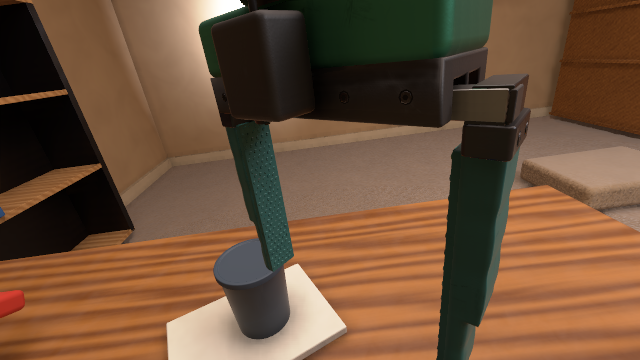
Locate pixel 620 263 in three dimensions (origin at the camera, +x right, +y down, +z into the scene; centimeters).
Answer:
(53.1, 14.8, 49.9)

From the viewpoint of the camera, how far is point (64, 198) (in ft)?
6.63

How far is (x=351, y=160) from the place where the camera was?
322.7 centimetres

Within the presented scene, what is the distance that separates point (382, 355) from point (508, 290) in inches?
9.79

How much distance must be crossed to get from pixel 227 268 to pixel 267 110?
362 mm

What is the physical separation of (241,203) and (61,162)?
1.28 meters

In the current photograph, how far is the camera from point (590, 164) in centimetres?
205.8

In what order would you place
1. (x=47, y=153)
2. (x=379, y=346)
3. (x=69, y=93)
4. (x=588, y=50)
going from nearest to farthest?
(x=379, y=346), (x=69, y=93), (x=47, y=153), (x=588, y=50)

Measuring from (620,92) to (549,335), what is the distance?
3929 millimetres

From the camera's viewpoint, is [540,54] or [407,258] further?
[540,54]

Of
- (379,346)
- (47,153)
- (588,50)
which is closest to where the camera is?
(379,346)

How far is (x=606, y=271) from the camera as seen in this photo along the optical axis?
487 mm

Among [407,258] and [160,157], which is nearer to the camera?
[407,258]

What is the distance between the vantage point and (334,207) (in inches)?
90.22

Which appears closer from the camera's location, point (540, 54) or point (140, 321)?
point (140, 321)

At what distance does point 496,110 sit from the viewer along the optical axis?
0.08 meters

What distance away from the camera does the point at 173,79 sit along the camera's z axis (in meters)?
3.44

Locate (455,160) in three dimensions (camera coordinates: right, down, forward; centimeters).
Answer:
(4.6, -0.7, 9.7)

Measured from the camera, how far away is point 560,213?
65.1cm

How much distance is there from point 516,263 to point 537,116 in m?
4.41

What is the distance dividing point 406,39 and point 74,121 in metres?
2.44

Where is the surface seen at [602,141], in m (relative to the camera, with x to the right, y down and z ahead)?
(2.870, -0.391, 2.870)

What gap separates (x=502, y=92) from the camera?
0.262ft
